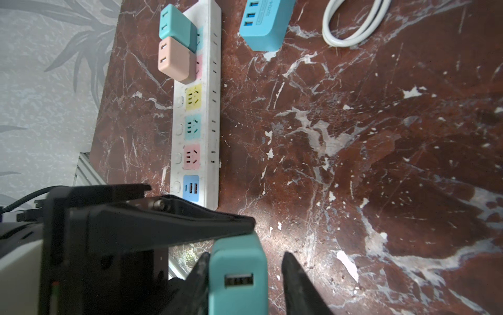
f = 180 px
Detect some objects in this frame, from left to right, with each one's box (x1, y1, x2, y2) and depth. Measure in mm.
- pink plug adapter: [158, 37, 196, 84]; 237 mm
- teal plug adapter: [159, 4, 197, 53]; 237 mm
- white power strip: [170, 0, 221, 210]; 255 mm
- teal plug adapter: [208, 232, 269, 315]; 78 mm
- blue USB hub: [239, 0, 295, 51]; 209 mm
- white cable: [322, 0, 391, 47]; 185 mm

